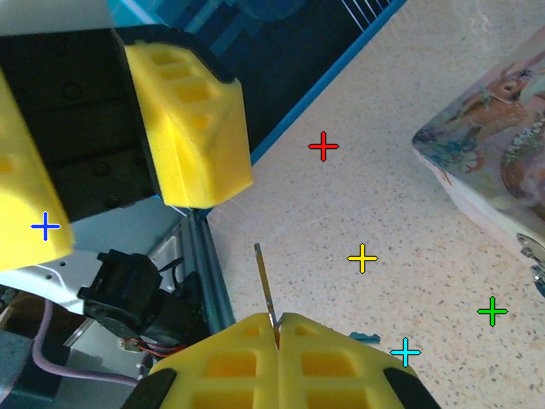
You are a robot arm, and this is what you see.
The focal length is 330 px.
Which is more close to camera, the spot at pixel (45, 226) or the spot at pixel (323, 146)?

spot at pixel (45, 226)

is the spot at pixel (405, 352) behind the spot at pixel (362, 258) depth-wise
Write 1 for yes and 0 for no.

0

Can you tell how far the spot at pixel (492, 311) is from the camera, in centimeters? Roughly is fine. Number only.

23

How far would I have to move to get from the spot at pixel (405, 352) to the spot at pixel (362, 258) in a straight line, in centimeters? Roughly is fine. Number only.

10

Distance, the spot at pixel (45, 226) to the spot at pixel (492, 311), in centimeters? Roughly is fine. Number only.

26

